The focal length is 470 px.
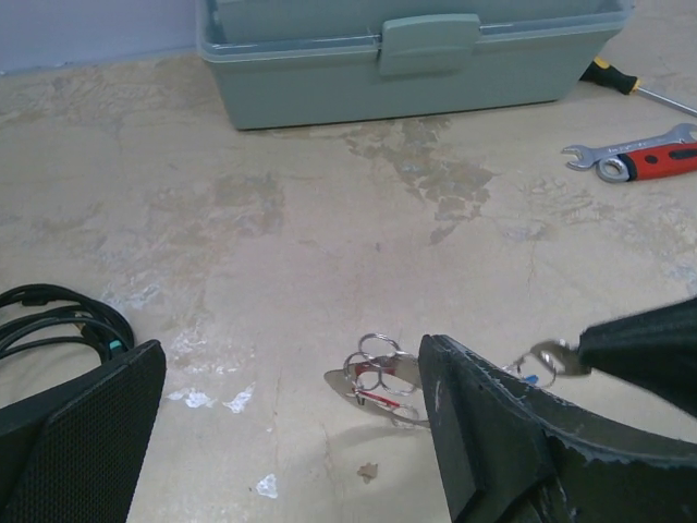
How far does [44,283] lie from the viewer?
407mm

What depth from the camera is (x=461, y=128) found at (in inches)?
21.60

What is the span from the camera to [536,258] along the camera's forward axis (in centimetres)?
46.8

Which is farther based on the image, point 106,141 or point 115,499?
point 106,141

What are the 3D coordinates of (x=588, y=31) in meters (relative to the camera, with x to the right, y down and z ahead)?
(0.235, -0.226, 0.472)

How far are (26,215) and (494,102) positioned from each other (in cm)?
52.7

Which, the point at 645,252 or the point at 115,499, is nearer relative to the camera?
the point at 115,499

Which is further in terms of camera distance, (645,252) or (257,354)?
(645,252)

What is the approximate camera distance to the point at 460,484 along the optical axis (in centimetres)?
11.2

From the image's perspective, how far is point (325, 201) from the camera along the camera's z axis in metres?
0.490

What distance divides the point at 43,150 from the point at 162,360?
1.617 feet

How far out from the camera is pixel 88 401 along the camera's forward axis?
91mm

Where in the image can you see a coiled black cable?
(19, 338)

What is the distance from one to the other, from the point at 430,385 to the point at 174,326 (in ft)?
1.077

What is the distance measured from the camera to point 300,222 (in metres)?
0.475

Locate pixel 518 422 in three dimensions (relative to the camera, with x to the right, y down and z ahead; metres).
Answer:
(0.030, 0.029, 0.086)

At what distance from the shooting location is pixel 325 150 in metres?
0.523

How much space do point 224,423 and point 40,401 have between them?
1.023ft

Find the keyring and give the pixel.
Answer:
(342, 378)
